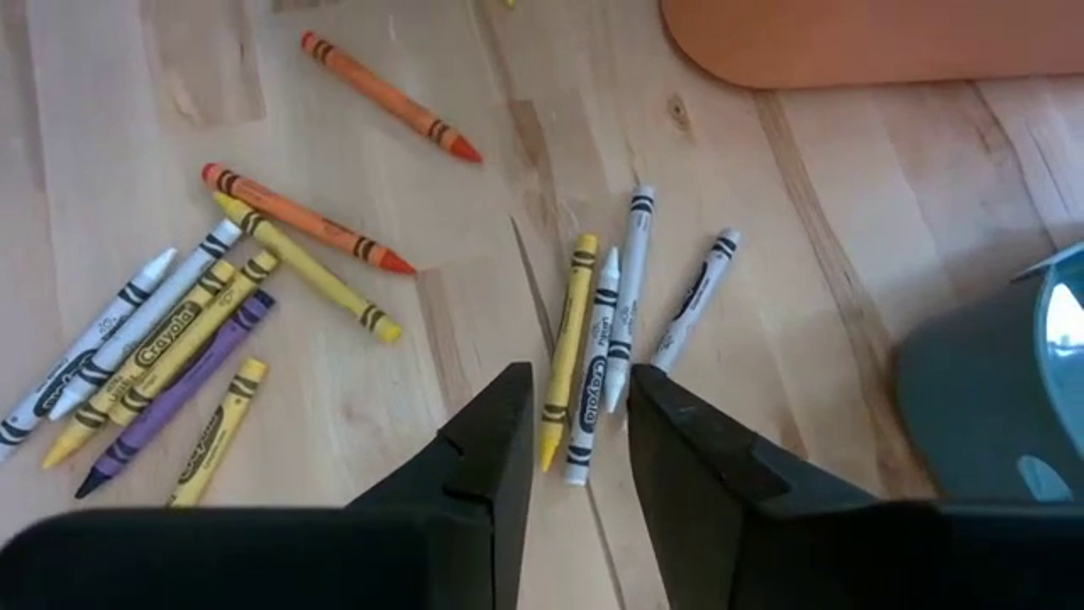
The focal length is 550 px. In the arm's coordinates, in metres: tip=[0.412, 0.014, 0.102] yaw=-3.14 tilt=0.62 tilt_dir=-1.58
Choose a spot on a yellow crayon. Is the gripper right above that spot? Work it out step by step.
Yellow crayon: at (554, 409)
Spot straight below the gripper: (564, 419)
Error right in the image ≈ -0.004 m
Error up in the image ≈ 0.004 m
Image right, in the arm's axes = (cos(yaw), sin(yaw)) = (cos(-3.14), sin(-3.14)) = (-1.000, -0.002)
Image up, in the arm's axes = (-sin(yaw), cos(yaw)) = (0.002, -1.000)
Move = error right × image right + error up × image up = -0.004 × (-1.000, -0.002) + 0.004 × (0.002, -1.000) = (0.004, -0.004) m
New position = tip + move = (0.412, 0.014) + (0.004, -0.004) = (0.416, 0.010) m
Length of the move = √(0.004² + (-0.004)²) = 0.006 m
Lined up (within 0.02 m)? 0.006 < 0.02, so yes
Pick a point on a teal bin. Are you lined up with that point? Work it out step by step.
Teal bin: at (991, 358)
Spot straight below the gripper: (564, 419)
Error right in the image ≈ 0.125 m
Error up in the image ≈ 0.016 m
Image right, in the arm's axes = (cos(yaw), sin(yaw)) = (cos(-3.14), sin(-3.14)) = (-1.000, -0.002)
Image up, in the arm's axes = (-sin(yaw), cos(yaw)) = (0.002, -1.000)
Move = error right × image right + error up × image up = 0.125 × (-1.000, -0.002) + 0.016 × (0.002, -1.000) = (-0.125, -0.016) m
New position = tip + move = (0.412, 0.014) + (-0.125, -0.016) = (0.287, -0.002) m
Length of the move = √((-0.125)² + (-0.016)²) = 0.126 m
Lined up (within 0.02 m)? 0.126 ≥ 0.02, so no
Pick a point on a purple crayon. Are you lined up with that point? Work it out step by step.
Purple crayon: at (231, 332)
Spot straight below the gripper: (564, 419)
Error right in the image ≈ -0.124 m
Error up in the image ≈ 0.030 m
Image right, in the arm's axes = (cos(yaw), sin(yaw)) = (cos(-3.14), sin(-3.14)) = (-1.000, -0.002)
Image up, in the arm's axes = (-sin(yaw), cos(yaw)) = (0.002, -1.000)
Move = error right × image right + error up × image up = -0.124 × (-1.000, -0.002) + 0.030 × (0.002, -1.000) = (0.124, -0.030) m
New position = tip + move = (0.412, 0.014) + (0.124, -0.030) = (0.536, -0.016) m
Length of the move = √(0.124² + (-0.030)²) = 0.128 m
Lined up (within 0.02 m)? 0.128 ≥ 0.02, so no
